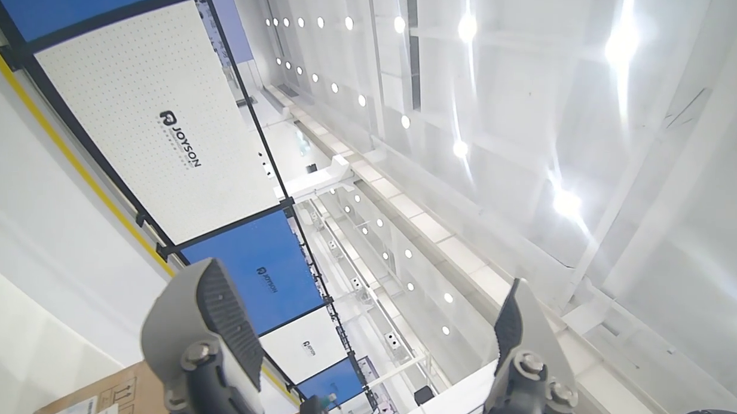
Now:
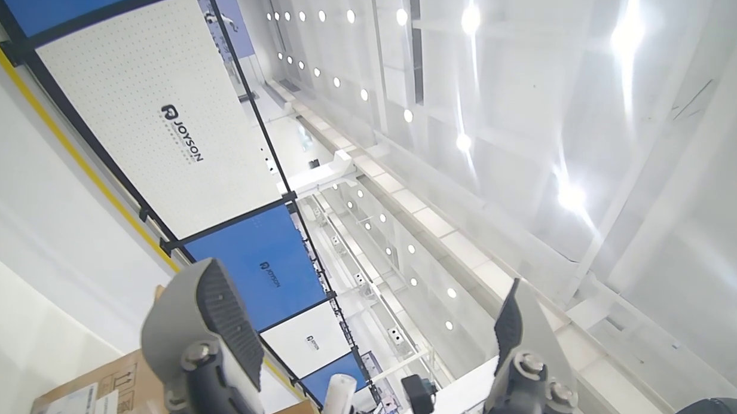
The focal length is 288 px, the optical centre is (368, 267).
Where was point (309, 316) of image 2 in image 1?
[306, 322]
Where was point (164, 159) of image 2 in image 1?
[161, 164]
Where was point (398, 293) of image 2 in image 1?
[395, 297]
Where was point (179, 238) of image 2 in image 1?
[176, 243]
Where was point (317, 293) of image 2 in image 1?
[313, 298]
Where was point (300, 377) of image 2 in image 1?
[296, 383]
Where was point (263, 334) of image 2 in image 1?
[260, 339]
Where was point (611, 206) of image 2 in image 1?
[606, 212]
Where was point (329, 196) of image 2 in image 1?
[326, 201]
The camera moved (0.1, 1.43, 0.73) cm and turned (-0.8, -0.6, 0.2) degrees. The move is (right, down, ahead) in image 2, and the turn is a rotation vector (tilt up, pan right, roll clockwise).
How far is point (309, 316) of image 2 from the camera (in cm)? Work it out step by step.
Match in image 1: (306, 322)
Lens distortion: small
Without the rotation = (306, 322) rotated by (0.8, 0.6, -0.2) degrees = (309, 318)
Disparity in y = 318 − 316 = 2 px, too small to triangulate
Depth ≈ 373.9 cm
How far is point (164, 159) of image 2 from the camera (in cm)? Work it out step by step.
Match in image 1: (161, 164)
Lens distortion: too large to triangulate
Depth ≈ 203.7 cm
